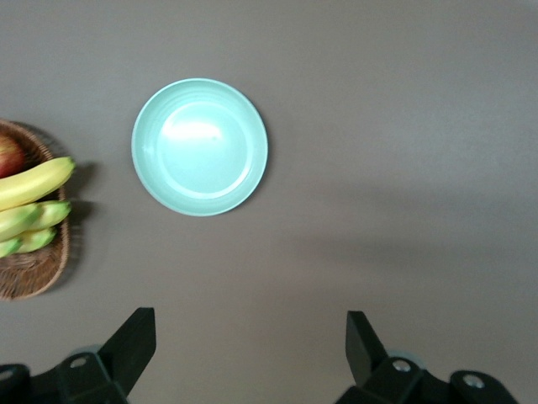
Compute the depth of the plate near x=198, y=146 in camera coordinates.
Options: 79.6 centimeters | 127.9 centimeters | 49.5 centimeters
49.5 centimeters

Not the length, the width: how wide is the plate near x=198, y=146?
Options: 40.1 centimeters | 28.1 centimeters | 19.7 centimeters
19.7 centimeters

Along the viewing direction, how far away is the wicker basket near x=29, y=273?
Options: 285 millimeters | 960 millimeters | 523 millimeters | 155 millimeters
523 millimeters

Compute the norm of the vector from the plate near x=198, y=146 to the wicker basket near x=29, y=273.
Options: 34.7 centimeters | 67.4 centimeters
34.7 centimeters

